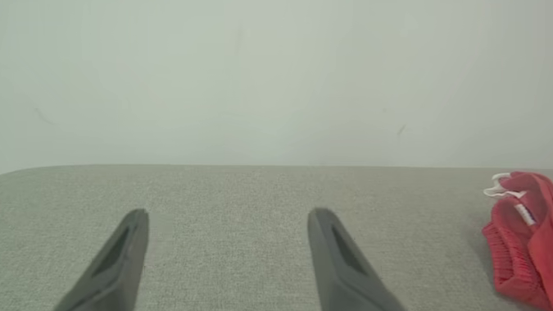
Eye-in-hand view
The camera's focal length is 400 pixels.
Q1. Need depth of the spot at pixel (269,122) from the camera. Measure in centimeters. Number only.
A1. 66.7

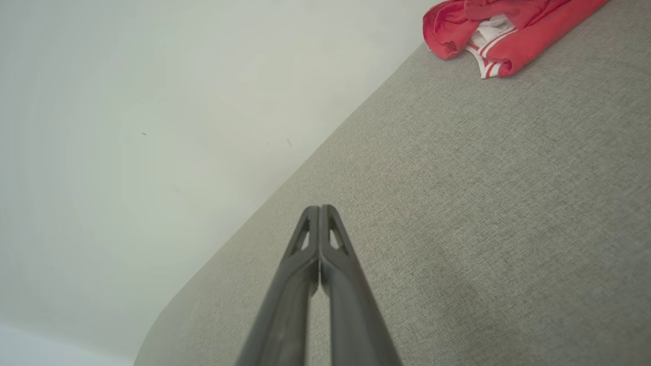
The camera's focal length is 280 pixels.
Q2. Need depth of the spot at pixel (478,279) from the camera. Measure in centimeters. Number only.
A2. 15.8

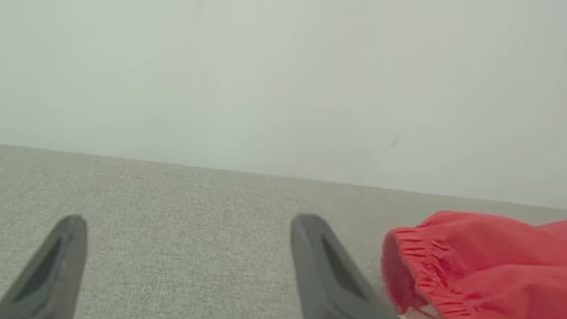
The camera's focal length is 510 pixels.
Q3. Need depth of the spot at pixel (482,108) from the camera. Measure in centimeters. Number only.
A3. 70.1

